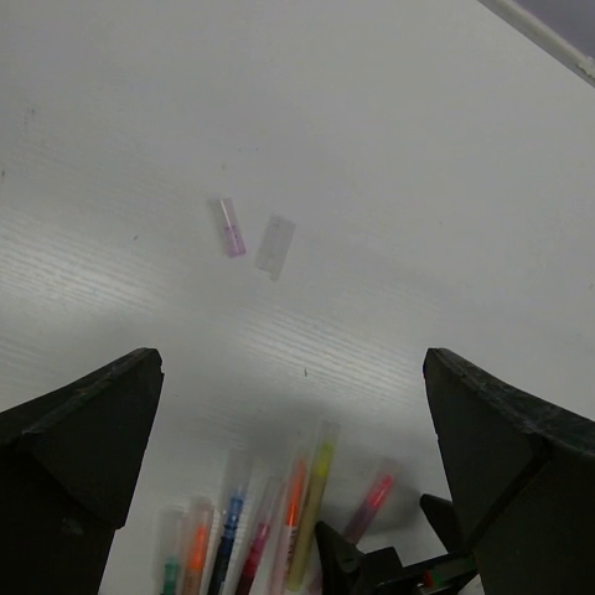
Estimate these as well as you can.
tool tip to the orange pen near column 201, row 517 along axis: 0.4 inches
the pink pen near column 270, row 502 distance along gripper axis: 0.9 inches
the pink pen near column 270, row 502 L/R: left
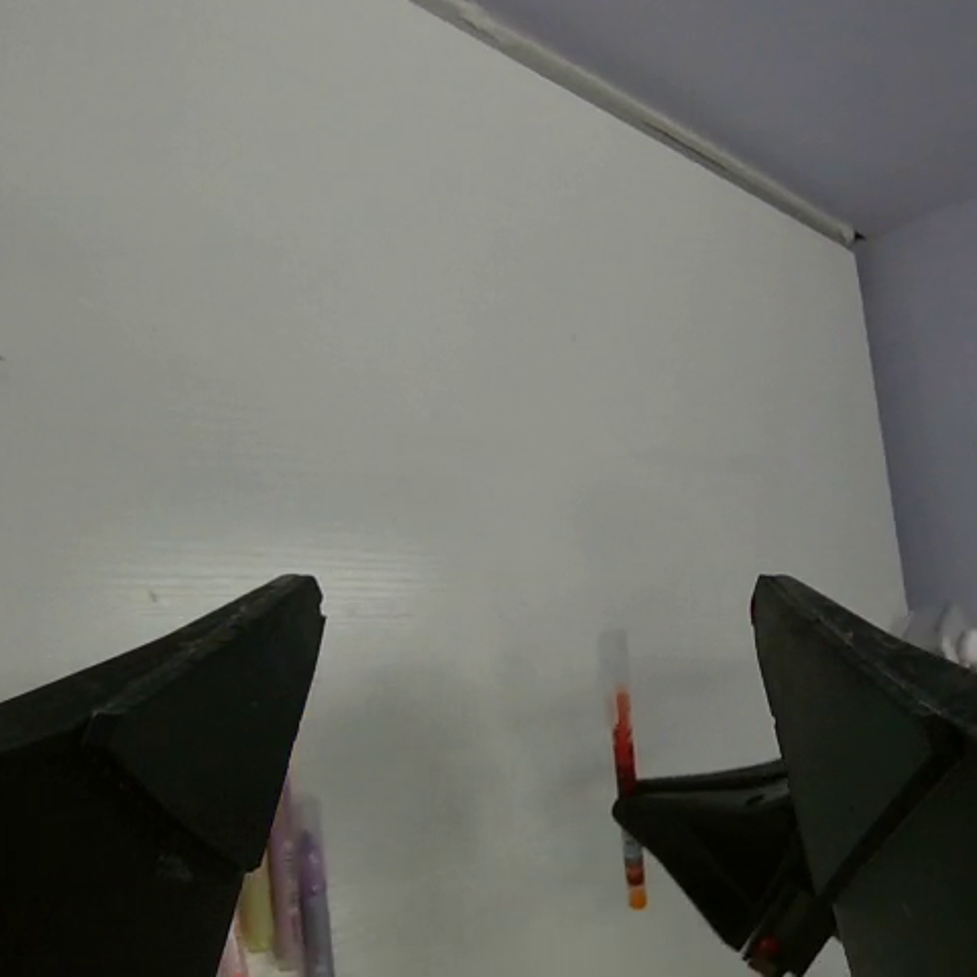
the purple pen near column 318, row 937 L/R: left
